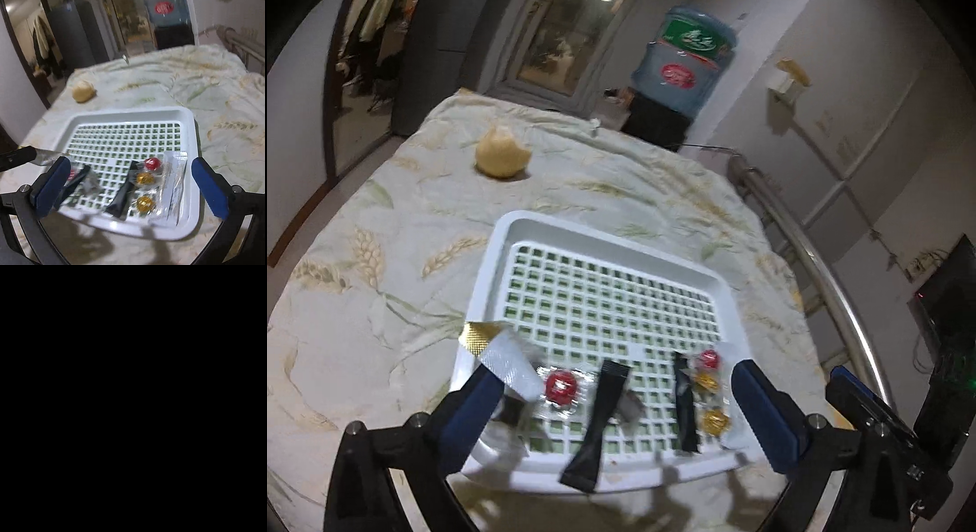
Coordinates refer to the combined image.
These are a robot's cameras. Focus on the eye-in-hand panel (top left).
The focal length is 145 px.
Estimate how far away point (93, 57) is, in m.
1.93
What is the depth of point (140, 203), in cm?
18.8
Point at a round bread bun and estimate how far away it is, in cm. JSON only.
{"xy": [83, 92], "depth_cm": 48.1}
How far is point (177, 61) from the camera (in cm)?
51.2
